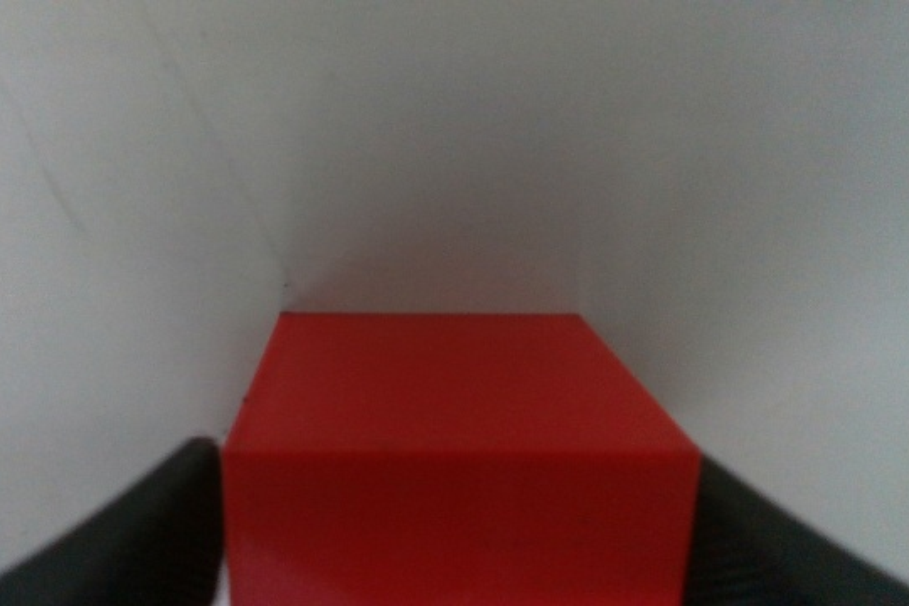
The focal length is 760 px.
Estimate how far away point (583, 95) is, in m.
0.113
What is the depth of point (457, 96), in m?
0.113
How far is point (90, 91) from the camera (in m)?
0.112
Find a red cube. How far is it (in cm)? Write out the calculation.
Pixel: (462, 465)
Opposite edges: (223, 459), (699, 459)
Size in pixels = 699 - 223 = 476 px
Actual size ≈ 5.5 cm
Distance from the camera = focal length * actual size / size in pixels = 760 * 5.5 / 476 = 8.8 cm
